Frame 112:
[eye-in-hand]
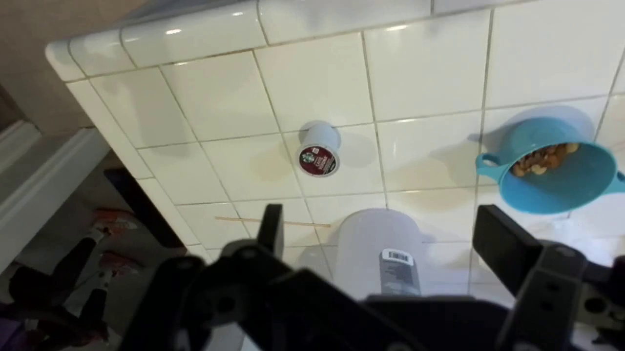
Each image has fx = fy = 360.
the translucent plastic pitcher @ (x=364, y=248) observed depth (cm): 44.4
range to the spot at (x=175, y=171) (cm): 50.0
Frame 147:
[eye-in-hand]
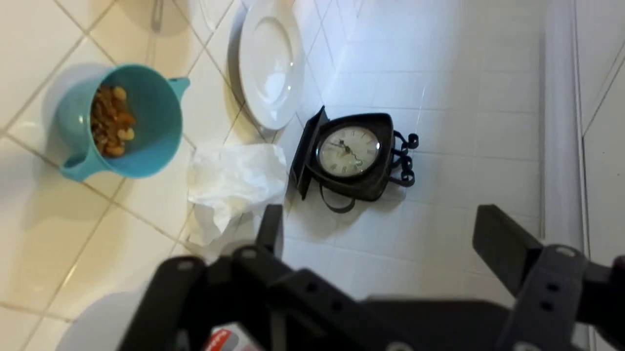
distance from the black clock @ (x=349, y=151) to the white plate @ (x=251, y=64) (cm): 27.3
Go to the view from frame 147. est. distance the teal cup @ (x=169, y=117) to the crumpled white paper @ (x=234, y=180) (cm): 16.9
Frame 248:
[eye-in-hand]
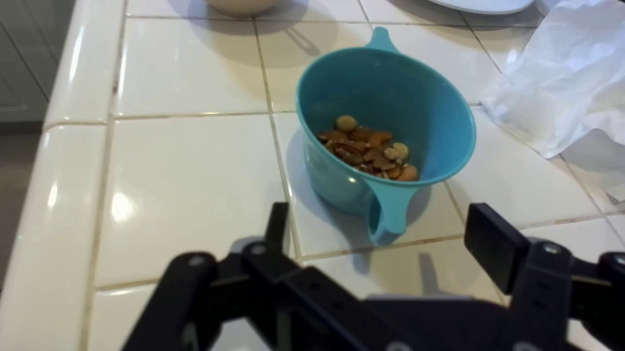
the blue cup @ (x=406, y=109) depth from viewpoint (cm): 22.9
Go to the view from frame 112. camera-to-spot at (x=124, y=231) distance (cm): 207.9
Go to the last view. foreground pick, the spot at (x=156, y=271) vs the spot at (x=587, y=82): spot at (x=156, y=271)
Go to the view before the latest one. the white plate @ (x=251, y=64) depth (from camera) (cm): 54.9
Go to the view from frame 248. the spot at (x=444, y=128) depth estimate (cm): 20.7
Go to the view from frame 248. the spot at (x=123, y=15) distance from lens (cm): 28.8
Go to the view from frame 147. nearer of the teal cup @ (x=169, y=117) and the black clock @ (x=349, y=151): teal cup
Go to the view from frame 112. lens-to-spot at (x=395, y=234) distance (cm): 45.7
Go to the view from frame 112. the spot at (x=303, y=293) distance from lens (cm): 8.9
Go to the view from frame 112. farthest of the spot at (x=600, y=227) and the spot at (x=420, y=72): spot at (x=600, y=227)
